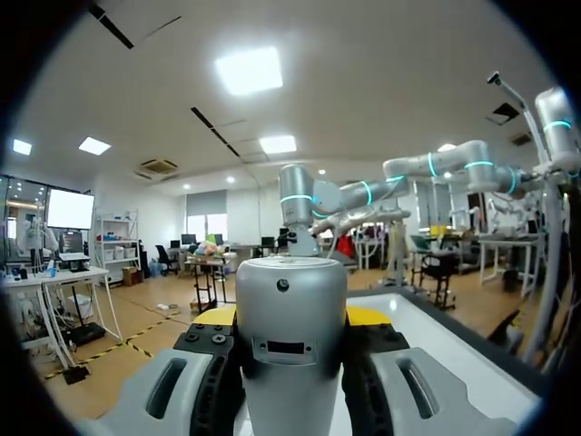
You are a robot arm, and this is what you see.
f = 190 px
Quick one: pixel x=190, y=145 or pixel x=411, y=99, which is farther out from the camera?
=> Pixel x=190, y=145
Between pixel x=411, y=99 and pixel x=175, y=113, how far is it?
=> Around 3.07 m
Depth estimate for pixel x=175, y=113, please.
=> Around 1.82 m
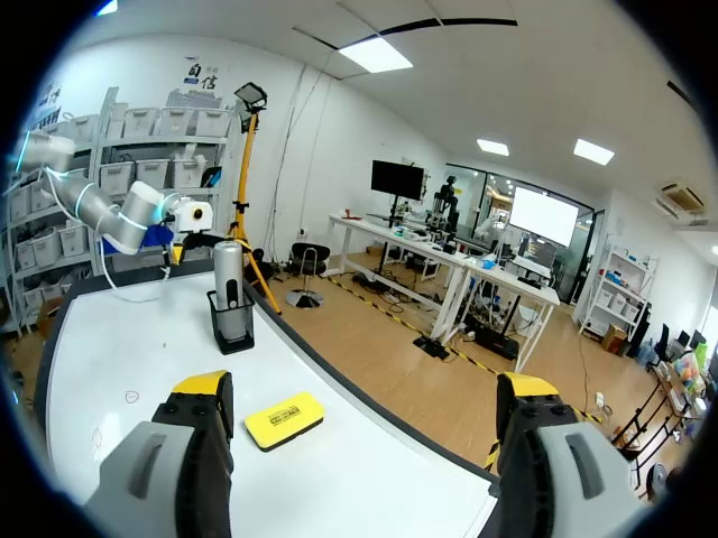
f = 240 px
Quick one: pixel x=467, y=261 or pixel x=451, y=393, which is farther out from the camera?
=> Pixel x=467, y=261
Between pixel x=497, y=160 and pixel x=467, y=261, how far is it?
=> Around 4.39 m
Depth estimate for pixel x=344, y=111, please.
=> Around 2.75 m
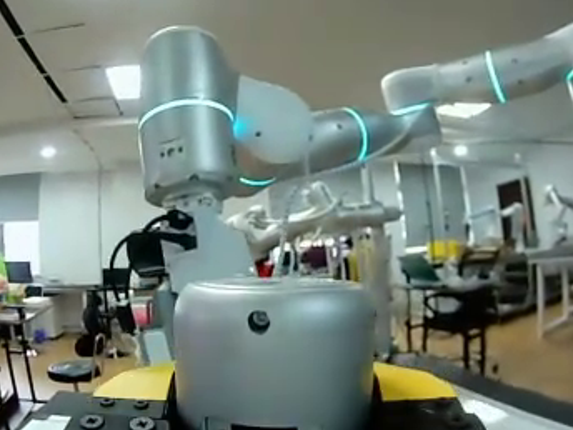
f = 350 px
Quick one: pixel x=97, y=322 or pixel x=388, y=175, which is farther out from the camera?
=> Pixel x=388, y=175
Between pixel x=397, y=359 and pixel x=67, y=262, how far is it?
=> Around 4.06 m
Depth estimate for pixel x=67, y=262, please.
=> Around 3.94 m
